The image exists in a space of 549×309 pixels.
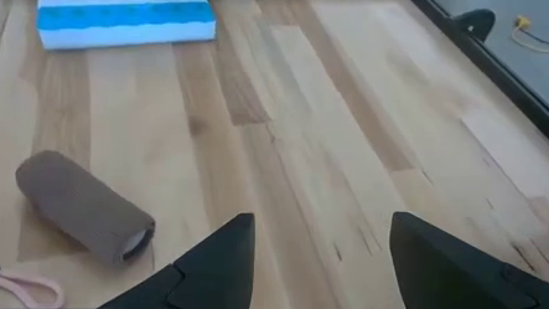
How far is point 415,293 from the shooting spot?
89 mm

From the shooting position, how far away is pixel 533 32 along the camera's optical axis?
2652 mm

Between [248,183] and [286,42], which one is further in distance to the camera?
[286,42]

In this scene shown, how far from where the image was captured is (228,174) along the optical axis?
1.168 ft

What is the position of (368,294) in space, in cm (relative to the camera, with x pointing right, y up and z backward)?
(7.0, -10.4, -29.5)

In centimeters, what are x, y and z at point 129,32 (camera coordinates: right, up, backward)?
(-16.1, 13.5, -45.2)

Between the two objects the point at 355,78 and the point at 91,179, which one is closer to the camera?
the point at 91,179

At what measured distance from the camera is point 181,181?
0.343 metres

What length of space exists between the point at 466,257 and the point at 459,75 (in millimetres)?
513

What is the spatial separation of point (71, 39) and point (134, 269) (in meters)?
0.280

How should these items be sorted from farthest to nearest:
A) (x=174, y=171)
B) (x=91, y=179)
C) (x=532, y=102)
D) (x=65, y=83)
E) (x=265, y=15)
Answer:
1. (x=265, y=15)
2. (x=532, y=102)
3. (x=65, y=83)
4. (x=174, y=171)
5. (x=91, y=179)

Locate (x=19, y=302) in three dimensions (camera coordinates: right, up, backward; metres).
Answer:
(-0.163, -0.094, -0.259)

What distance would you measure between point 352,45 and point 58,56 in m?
0.354

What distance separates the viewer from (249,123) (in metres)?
0.404

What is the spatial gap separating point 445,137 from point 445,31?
24.8 centimetres

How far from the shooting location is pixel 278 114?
419mm

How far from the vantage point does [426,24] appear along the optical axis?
2.021 ft

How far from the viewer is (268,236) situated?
318 mm

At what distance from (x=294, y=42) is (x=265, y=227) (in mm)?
287

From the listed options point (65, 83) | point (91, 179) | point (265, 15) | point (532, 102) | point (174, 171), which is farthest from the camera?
point (265, 15)

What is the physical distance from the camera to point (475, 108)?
1.576 feet

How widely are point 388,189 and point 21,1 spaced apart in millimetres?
486

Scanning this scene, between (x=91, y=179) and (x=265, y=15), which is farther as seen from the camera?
(x=265, y=15)
